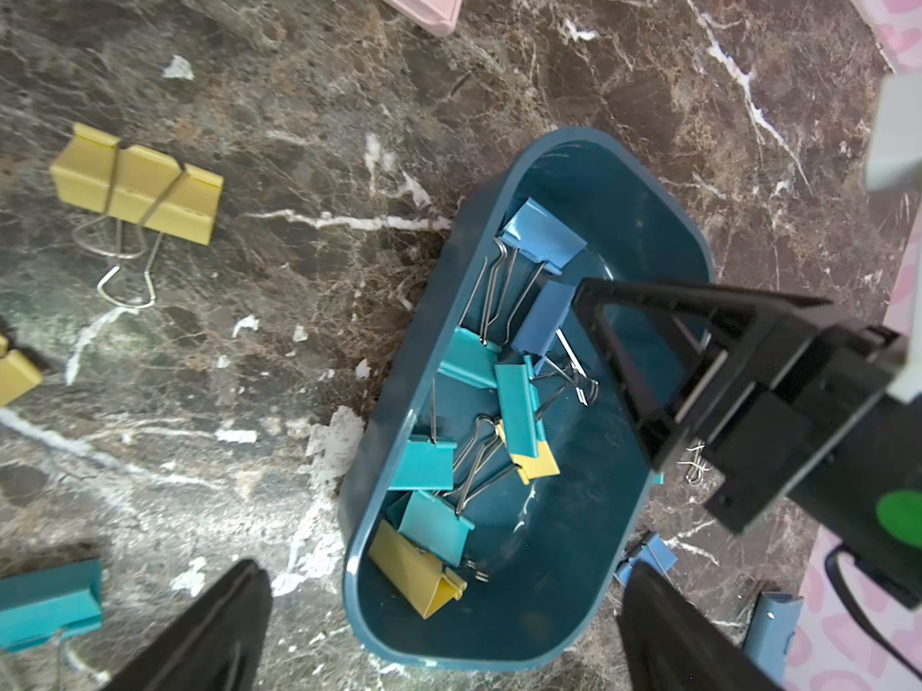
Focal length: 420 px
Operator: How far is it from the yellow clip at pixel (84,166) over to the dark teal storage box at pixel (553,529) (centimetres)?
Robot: I'd say 28.8 centimetres.
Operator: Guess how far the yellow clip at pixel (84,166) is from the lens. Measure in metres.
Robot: I'd say 0.150 metres.
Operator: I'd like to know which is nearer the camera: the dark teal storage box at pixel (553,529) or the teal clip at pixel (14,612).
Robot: The teal clip is closer.
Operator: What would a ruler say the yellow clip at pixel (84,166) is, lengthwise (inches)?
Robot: I'd guess 1.1 inches.
